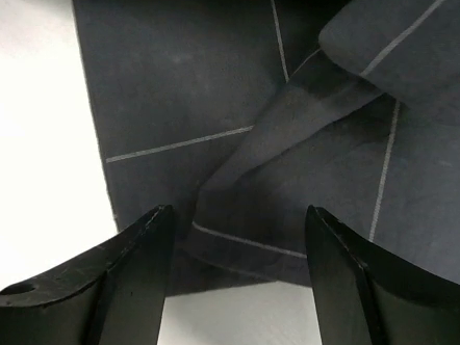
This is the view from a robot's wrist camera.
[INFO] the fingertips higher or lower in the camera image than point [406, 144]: lower
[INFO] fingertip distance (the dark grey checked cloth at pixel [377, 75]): 0.070 m
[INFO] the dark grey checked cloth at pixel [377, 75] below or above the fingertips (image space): above
